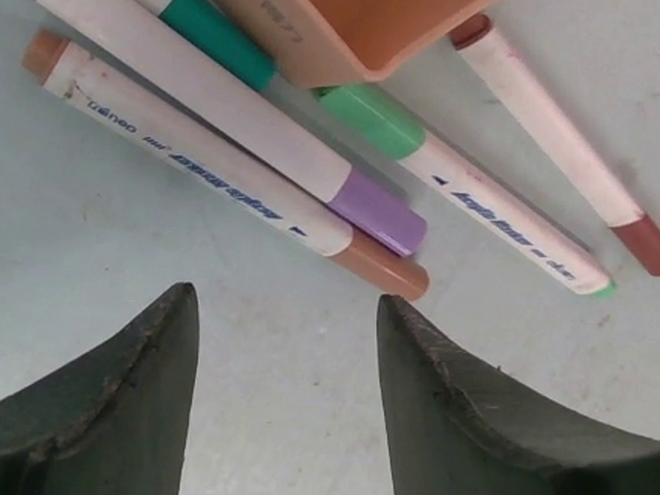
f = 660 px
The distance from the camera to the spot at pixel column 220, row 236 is 17.5 centimetres.
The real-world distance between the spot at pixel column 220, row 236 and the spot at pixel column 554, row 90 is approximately 11.8 centimetres.
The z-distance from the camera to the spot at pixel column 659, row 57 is 23.0 centimetres.
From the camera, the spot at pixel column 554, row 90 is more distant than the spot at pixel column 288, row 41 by 6.2 centimetres.
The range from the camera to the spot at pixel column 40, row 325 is 16.0 centimetres.
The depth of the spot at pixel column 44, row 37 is 14.2 centimetres.
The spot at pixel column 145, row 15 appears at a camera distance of 14.7 centimetres.
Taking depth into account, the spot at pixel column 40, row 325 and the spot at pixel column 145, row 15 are 8.0 centimetres apart.
